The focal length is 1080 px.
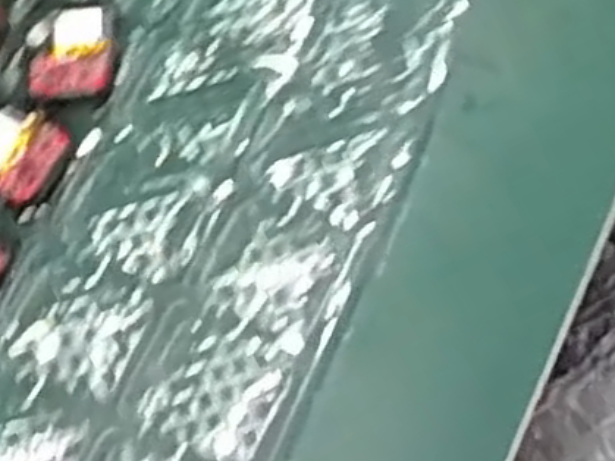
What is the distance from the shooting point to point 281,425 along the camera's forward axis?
0.383m

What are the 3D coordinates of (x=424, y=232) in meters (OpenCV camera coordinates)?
(0.045, 0.001, 0.411)

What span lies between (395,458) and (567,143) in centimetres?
14.0

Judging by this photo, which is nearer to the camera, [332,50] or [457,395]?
[457,395]

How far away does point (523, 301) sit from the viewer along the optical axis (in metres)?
0.405

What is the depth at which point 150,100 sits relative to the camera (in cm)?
42.0

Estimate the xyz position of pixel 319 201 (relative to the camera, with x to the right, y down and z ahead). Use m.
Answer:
(0.005, -0.011, 0.409)

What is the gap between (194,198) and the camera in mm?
410

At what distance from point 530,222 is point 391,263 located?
57 millimetres

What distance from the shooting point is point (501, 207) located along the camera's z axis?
1.363ft

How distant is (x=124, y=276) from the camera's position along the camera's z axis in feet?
1.313

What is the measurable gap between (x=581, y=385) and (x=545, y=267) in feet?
2.237

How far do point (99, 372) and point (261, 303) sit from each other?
6.3 centimetres

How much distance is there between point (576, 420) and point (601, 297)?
0.135m

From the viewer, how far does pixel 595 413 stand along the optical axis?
1043mm

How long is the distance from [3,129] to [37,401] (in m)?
0.106

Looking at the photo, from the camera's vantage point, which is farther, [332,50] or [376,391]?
[332,50]

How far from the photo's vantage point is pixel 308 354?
15.38 inches

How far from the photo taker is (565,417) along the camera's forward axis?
1047 millimetres

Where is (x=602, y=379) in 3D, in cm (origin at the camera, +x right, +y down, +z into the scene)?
(28.8, 14.5, 105.6)
